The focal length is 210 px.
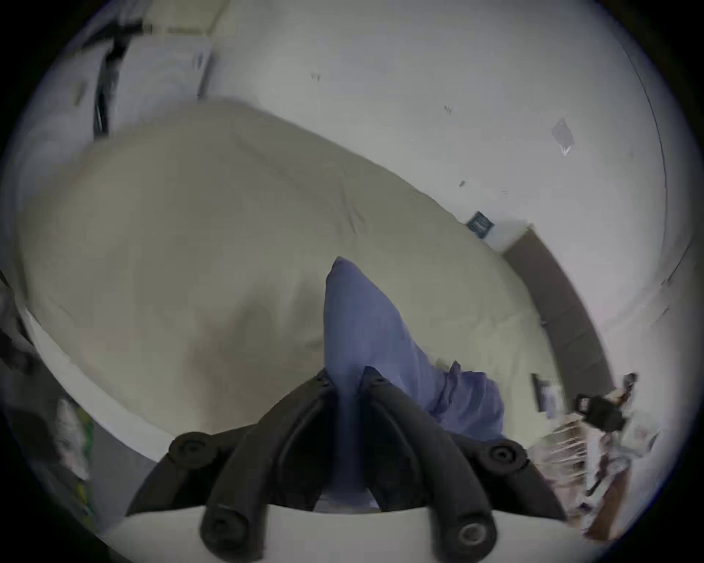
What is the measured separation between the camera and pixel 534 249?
978 millimetres

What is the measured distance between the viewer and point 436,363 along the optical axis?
34.0 cm

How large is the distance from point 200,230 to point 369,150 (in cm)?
98.2

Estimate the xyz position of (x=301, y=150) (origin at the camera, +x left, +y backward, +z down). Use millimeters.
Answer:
(170, -599, -446)

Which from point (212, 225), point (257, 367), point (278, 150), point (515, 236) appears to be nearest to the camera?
point (257, 367)

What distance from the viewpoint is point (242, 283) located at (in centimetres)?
25.6

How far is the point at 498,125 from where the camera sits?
0.716 m

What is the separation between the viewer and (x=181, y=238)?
234mm

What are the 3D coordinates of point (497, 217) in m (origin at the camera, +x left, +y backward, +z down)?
(-0.965, -1.123, -0.432)

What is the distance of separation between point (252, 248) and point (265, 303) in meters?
0.094

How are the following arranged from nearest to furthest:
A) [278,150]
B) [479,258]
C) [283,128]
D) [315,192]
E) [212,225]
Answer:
1. [212,225]
2. [315,192]
3. [278,150]
4. [283,128]
5. [479,258]

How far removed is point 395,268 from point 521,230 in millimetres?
1338

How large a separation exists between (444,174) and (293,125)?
84.6cm

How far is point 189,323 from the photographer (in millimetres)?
190

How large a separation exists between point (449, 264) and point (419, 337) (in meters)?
0.343

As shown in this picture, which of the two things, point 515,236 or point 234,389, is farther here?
point 515,236

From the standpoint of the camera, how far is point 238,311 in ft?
0.766

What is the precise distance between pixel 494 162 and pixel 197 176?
1.340 m

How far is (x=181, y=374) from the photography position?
0.516 feet

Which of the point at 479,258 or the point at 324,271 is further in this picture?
the point at 479,258

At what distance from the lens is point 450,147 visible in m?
0.879

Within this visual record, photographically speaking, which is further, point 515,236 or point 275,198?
point 515,236

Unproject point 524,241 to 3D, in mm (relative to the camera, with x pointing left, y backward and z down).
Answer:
(-1157, -1067, -276)
